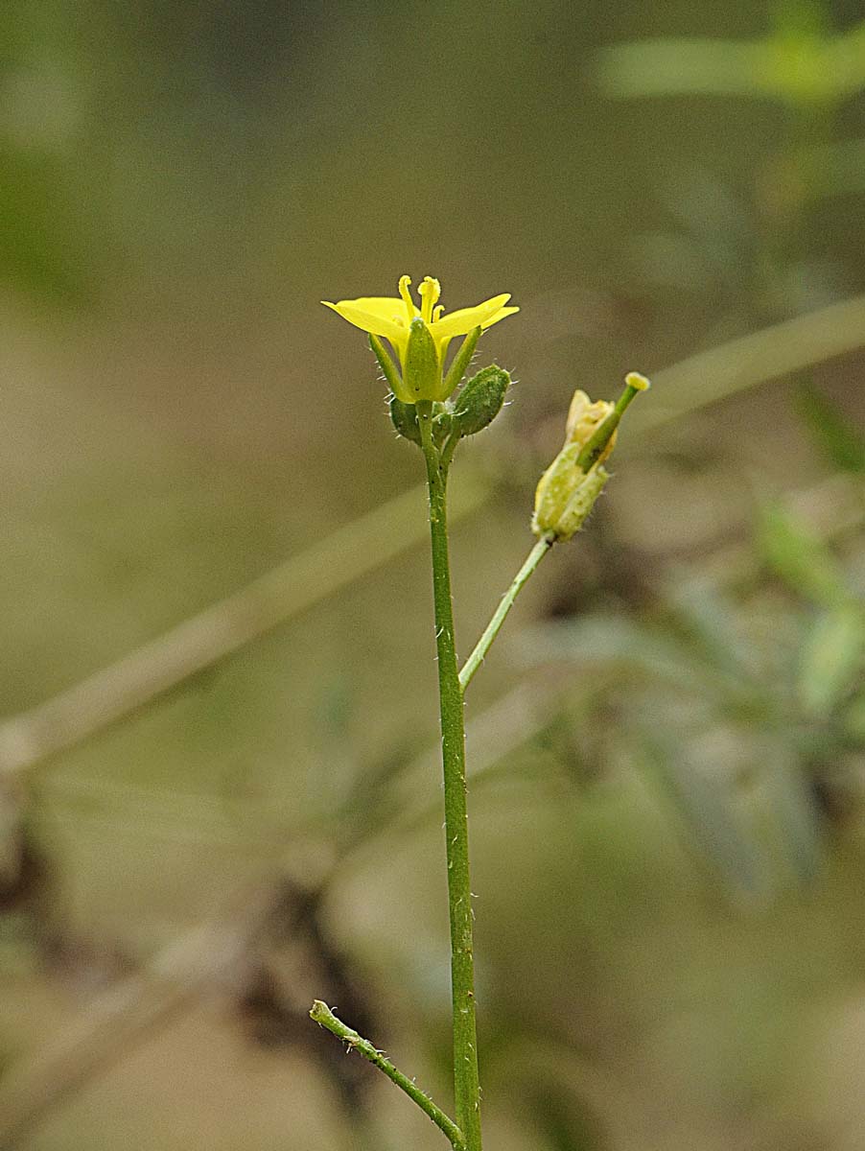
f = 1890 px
- Checking: how far is the green sepal at 421,364 from my camera right now? [inches] Round it. Answer in JSON.
- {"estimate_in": 4}
- Determine whether the yellow flower at 421,332 is located at a distance greater than 2 inches from the camera. Answer in JSON.
- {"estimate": true}
- Work out how far the side branch at 503,609 is from the camera's viewpoint. [inches] Round it. Answer in JSON.
- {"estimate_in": 4}
- Estimate the distance between the camera and the spot at 563,486. [inches] Round it. Answer in JSON.
- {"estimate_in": 5}
- In this picture, how far from the camera is the spot at 438,395? [inches] Round it. Answer in JSON.
- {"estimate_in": 4}
